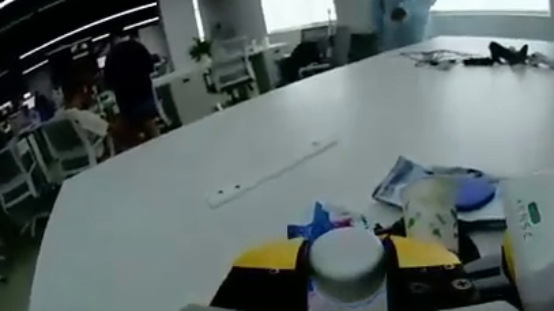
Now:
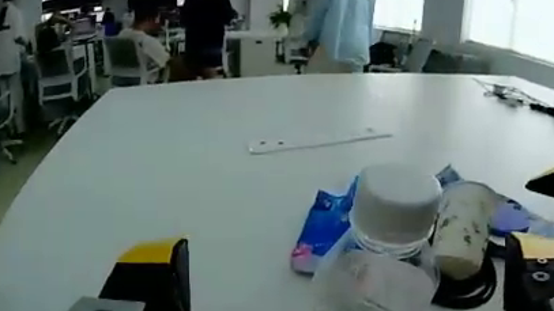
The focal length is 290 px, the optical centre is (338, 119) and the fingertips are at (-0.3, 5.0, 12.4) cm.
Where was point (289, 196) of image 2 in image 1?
[263, 238]
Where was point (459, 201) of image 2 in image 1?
[418, 199]
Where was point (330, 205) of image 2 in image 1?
[303, 236]
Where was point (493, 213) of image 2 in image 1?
[455, 194]
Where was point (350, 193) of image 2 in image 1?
[315, 220]
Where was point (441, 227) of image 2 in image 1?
[409, 226]
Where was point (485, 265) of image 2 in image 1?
[463, 246]
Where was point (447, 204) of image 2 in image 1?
[407, 203]
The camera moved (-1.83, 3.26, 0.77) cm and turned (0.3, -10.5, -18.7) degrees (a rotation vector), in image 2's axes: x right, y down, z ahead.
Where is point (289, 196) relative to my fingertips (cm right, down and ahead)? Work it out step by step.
Match in image 1: (263, 238)
Lens distortion: too large to triangulate
Depth by eye ≈ 37.4 cm
Right of the camera ≈ -6.5 cm
Down from the camera ≈ 10.3 cm
Offset = (right, down, depth) - fingertips = (-6.5, 10.3, 37.4) - (-0.3, 5.0, 12.4) = (-6.2, 5.3, 25.0) cm
Between the fingers? no
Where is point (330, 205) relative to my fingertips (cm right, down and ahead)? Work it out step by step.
Match in image 1: (303, 236)
Lens distortion: too large to triangulate
Depth by eye ≈ 34.0 cm
Right of the camera ≈ -1.0 cm
Down from the camera ≈ 10.5 cm
Offset = (right, down, depth) - fingertips = (-1.0, 10.5, 34.0) - (-0.3, 5.0, 12.4) = (-0.7, 5.5, 21.6) cm
Between the fingers? no
